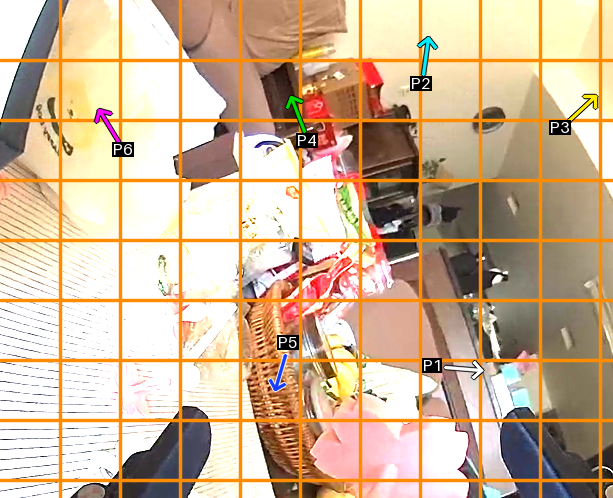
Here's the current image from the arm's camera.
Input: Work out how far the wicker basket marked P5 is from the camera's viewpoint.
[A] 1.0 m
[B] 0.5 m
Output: B
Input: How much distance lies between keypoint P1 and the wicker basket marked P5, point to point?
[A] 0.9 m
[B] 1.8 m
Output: B
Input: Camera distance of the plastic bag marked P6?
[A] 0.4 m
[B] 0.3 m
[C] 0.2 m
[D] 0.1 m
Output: B
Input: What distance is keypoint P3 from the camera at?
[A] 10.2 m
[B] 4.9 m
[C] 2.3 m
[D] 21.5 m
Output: C
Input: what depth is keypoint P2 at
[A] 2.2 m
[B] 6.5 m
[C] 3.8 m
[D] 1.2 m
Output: A
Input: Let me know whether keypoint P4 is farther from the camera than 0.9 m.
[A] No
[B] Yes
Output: B
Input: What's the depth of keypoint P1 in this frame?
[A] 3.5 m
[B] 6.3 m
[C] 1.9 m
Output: C
